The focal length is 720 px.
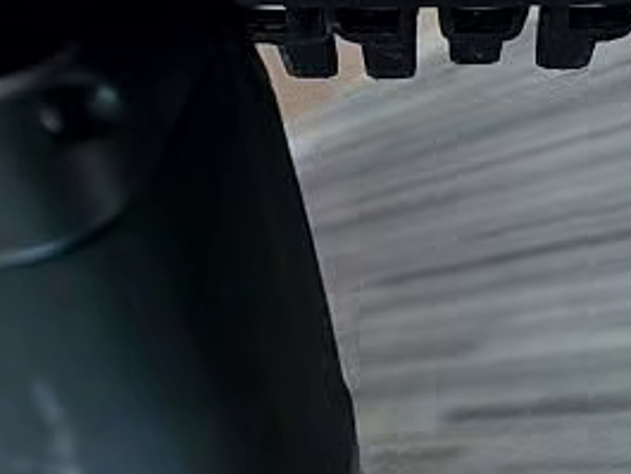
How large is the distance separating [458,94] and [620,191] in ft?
0.655

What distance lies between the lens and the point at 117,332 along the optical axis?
0.052 m

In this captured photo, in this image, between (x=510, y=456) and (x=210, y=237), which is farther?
(x=510, y=456)

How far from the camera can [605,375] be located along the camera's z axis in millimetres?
582

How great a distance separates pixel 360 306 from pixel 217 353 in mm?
710

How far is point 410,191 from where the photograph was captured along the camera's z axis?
28.92 inches

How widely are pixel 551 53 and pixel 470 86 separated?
566mm

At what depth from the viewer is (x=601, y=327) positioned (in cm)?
58.8

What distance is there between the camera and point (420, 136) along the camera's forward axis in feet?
2.403

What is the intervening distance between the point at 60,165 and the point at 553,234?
62.2 centimetres

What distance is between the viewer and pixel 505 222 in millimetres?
659

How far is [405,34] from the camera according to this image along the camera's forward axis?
11.6cm

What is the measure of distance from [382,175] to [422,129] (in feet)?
0.218

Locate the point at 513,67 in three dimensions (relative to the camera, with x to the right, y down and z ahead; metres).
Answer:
(0.189, -0.164, 0.668)

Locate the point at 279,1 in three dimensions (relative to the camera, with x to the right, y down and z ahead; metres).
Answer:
(-0.004, -0.025, 0.078)

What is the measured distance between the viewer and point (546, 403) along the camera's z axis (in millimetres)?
616

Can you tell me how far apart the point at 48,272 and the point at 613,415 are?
0.607 m

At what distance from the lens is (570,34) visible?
0.114m

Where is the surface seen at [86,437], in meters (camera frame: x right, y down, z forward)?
(-0.016, 0.014, 0.055)

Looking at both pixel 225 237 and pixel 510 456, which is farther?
pixel 510 456
